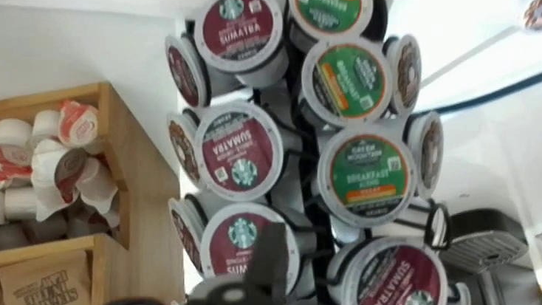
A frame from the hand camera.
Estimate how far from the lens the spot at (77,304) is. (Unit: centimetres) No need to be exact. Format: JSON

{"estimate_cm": 38}

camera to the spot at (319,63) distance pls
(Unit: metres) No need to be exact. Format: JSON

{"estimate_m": 0.26}

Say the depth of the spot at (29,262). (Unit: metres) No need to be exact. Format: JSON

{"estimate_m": 0.39}

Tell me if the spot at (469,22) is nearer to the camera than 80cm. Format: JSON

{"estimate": true}

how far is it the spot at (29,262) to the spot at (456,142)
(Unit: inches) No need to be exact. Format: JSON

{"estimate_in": 17}

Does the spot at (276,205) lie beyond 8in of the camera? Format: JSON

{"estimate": true}

